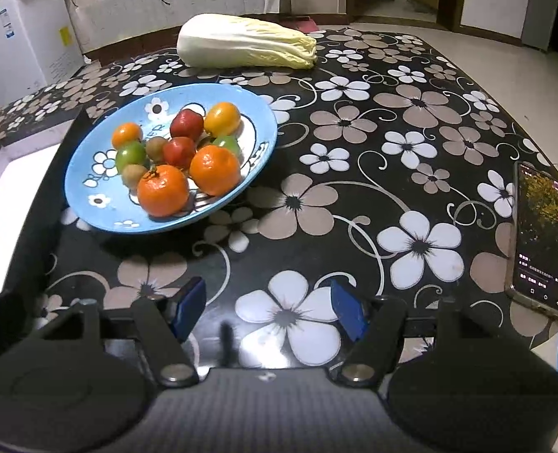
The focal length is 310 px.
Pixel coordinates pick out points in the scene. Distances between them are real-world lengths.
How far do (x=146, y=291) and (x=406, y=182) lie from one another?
23.2cm

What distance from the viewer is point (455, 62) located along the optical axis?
1484 millimetres

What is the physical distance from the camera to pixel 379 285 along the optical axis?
0.20 meters

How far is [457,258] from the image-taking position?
0.21m

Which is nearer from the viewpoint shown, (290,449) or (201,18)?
(290,449)

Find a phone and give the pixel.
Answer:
(544, 236)

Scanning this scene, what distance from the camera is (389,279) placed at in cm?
20.3

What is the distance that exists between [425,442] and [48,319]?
259 mm

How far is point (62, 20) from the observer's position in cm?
135.5

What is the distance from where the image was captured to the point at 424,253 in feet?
0.70

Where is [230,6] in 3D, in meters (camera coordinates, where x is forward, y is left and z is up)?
(1.383, 0.264, 1.219)

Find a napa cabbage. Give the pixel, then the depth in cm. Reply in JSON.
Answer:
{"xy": [245, 41], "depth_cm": 36.5}

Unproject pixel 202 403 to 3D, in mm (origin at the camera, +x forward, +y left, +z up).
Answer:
(48, 13, -32)

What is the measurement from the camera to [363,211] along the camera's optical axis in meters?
0.24

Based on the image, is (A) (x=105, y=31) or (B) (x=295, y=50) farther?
(A) (x=105, y=31)

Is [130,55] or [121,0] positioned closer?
[121,0]

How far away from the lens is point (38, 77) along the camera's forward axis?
129.6cm

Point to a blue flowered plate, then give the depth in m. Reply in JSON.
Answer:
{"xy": [84, 185], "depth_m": 0.248}

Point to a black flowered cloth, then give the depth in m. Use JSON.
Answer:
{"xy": [388, 128], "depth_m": 0.306}

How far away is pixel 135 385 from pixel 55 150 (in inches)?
15.98

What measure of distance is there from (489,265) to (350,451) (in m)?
0.22
